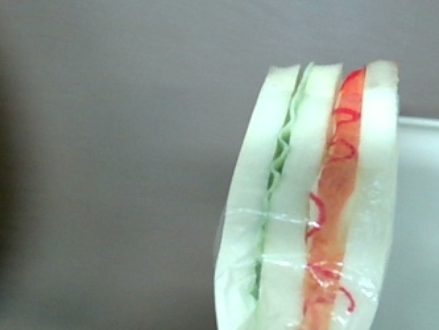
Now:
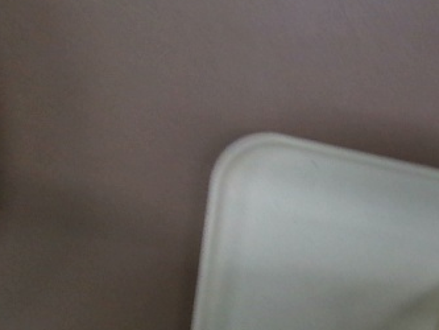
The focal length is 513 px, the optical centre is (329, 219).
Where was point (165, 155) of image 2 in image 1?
[215, 151]
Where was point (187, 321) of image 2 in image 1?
hidden
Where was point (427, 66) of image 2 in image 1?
out of view
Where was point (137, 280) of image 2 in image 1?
[196, 288]
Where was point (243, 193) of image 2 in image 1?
hidden
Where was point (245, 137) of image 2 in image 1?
hidden
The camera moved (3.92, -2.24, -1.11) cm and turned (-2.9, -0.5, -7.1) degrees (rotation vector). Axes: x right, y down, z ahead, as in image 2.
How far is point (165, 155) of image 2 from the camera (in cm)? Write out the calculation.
In image 1: (215, 151)
Lens distortion: small
With the camera's turn undone = (215, 151) rotated by (2.9, 0.5, 7.1) degrees = (230, 111)
Parallax in x = 230 − 165 = 65 px
Pixels from centre = 230 − 329 = -99 px
Depth = (focal length × move right − pixels from centre × move ahead) / parallax = (513 × 3.92 − (-99) × (-1.11)) / 65 = (2010.96 − 109.89) / 65 = 1901.07 / 65 = 29.2 cm
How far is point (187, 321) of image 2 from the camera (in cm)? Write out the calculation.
In image 1: hidden, so can't triangulate
Depth by eye ≈ 32.4 cm
